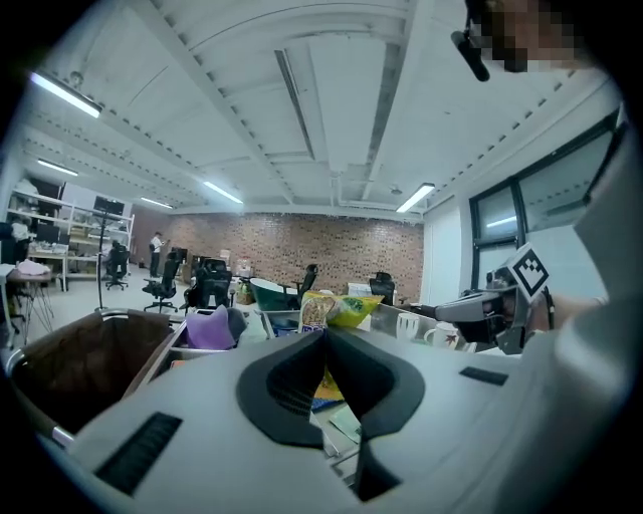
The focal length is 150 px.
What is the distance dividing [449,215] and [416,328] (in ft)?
10.374

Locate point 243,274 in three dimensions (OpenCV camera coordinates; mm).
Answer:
(-2011, 522, 3535)

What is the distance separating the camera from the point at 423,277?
343.0 cm

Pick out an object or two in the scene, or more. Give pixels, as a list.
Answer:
- packet (336,310)

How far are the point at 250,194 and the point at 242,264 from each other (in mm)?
1924

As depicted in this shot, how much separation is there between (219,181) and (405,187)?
4.200 metres

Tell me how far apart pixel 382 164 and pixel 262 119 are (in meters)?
1.889

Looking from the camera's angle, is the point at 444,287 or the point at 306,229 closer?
the point at 444,287

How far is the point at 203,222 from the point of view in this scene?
3968 millimetres

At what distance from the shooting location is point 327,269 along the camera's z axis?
3.671 metres

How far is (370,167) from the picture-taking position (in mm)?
2314

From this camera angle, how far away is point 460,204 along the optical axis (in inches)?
85.10

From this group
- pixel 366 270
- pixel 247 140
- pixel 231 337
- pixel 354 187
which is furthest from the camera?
pixel 366 270

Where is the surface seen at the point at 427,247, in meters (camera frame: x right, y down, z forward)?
(2.554, -0.157, 3.326)

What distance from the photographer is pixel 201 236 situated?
3936 millimetres

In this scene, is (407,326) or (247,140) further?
(247,140)

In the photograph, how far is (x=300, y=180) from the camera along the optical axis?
2.998m

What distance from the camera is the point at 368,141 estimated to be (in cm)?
139.2
